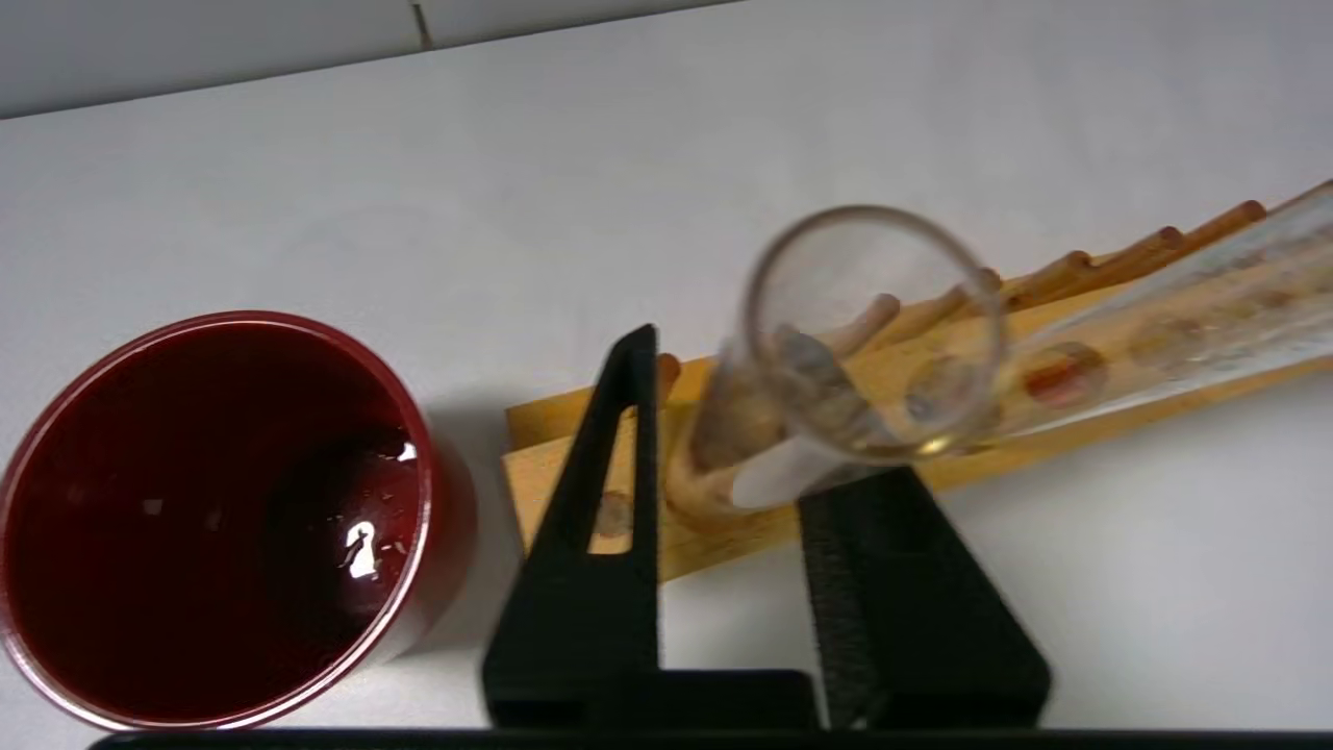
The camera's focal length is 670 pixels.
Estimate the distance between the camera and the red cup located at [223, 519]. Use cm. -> 18.0
